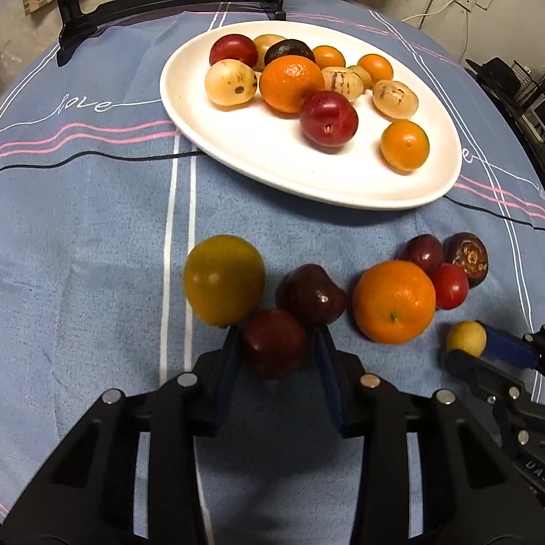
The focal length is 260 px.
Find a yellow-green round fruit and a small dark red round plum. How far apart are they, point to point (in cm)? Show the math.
Yellow-green round fruit: pixel (223, 285), depth: about 10.3 cm
Small dark red round plum: pixel (273, 344), depth: about 10.3 cm
Difference in the image plane: about 3.2 cm
Depth difference = 10.3 - 10.3 = 0.0 cm
Total distance = sqrt(difference in the image plane^2 + depth difference^2) = sqrt(3.2^2 + 0.0^2) = 3.2 cm
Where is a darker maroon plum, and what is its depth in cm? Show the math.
Pixel: (313, 296)
Edge pixels: (289, 275), (333, 322)
Apparent size = sqrt((333 - 289)^2 + (322 - 275)^2) = 64 px
Physical size: about 3.1 cm
Depth = focal length * physical size / apparent size = 260 * 3.1 / 64 = 12.6 cm
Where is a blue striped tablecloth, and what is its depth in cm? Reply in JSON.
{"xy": [68, 252], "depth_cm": 12.0}
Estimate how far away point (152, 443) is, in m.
0.047
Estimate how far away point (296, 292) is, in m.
0.120
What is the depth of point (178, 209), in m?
0.142
